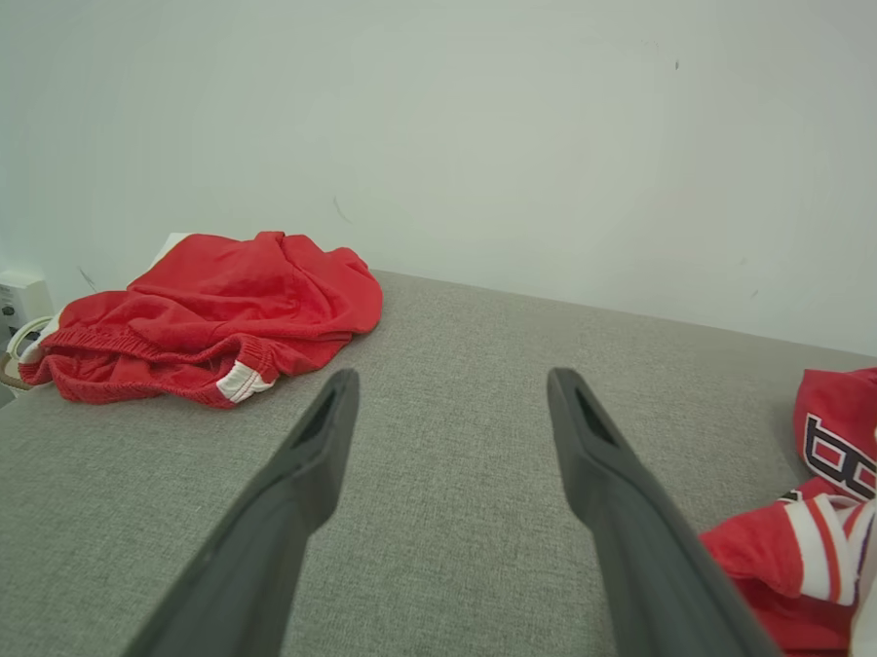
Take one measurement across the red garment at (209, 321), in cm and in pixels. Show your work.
True size ≈ 24.5 cm
Opposite edges: (58, 387), (357, 257)
Apparent size = sqrt((357 - 58)^2 + (387 - 257)^2) = 326 px
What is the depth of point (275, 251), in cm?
35.8
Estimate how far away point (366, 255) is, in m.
0.684
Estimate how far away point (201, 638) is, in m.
0.055
